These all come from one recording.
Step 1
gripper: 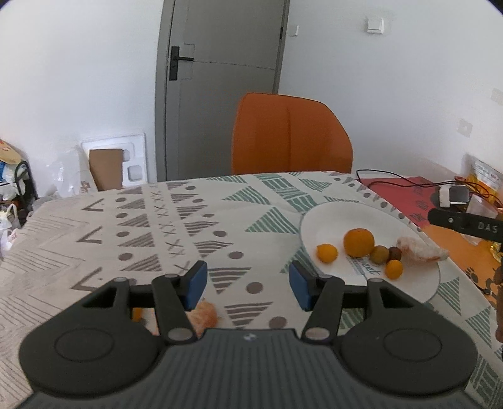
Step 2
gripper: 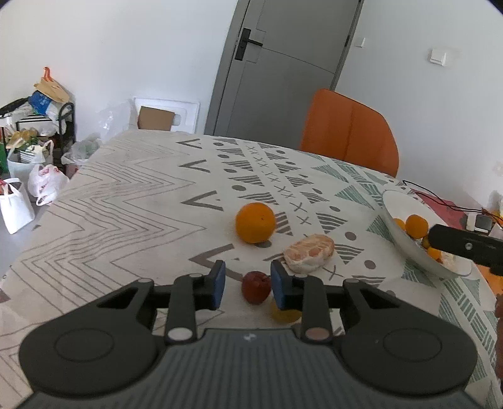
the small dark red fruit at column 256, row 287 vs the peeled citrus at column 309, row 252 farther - The peeled citrus.
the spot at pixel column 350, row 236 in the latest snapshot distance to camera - 27.9 cm.
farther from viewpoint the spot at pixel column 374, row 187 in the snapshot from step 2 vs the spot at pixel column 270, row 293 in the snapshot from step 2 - The spot at pixel column 374, row 187 in the snapshot from step 2.
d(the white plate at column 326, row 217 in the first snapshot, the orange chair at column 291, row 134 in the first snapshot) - 52.9 cm.
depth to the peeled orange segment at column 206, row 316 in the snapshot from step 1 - 18.8 cm.
